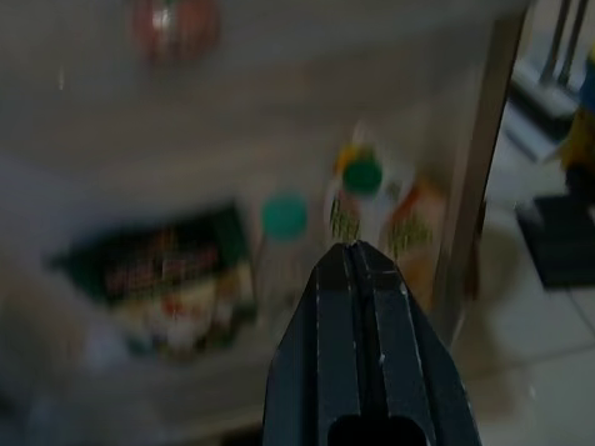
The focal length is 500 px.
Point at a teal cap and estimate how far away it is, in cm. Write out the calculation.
Pixel: (283, 211)
Edge pixels: (284, 194), (284, 240)
Size in pixels = 240 - 194 = 46 px
True size: about 3.0 cm
Distance from the camera = focal length * true size / size in pixels = 500 * 3.0 / 46 = 32.6 cm
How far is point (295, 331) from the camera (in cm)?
8.2
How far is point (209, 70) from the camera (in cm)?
21.8
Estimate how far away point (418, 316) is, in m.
0.079
